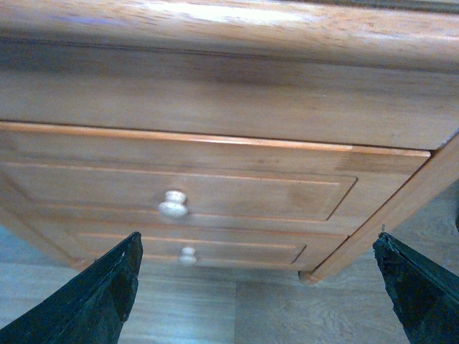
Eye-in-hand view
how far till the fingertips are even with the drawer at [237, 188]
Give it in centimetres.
Approx. 12.1 centimetres
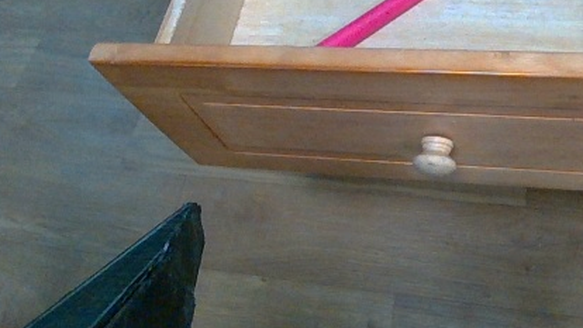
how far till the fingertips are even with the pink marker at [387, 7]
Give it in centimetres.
Approx. 30.2 centimetres
